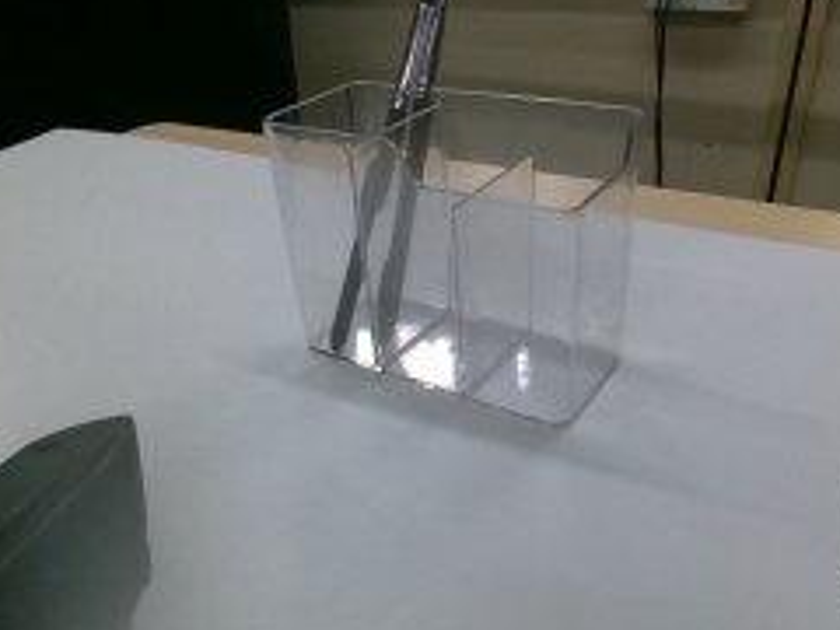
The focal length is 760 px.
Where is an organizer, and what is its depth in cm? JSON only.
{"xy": [453, 208], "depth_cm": 24.9}
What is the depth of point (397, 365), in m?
0.309
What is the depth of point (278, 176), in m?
0.289
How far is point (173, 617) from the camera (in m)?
0.223
